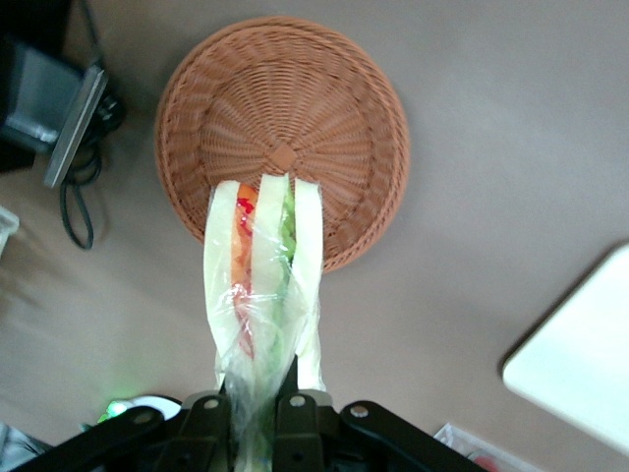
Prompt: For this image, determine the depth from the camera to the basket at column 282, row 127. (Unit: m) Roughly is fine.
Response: Depth: 0.45 m.

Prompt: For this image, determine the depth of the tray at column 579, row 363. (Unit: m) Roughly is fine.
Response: Depth: 0.55 m.

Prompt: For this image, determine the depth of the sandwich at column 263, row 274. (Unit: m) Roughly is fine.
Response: Depth: 0.15 m.

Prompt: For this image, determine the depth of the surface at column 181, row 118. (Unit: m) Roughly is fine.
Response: Depth: 0.44 m.

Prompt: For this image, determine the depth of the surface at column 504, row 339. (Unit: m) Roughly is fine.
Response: Depth: 0.55 m.

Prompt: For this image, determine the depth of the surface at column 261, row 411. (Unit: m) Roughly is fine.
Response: Depth: 0.12 m.

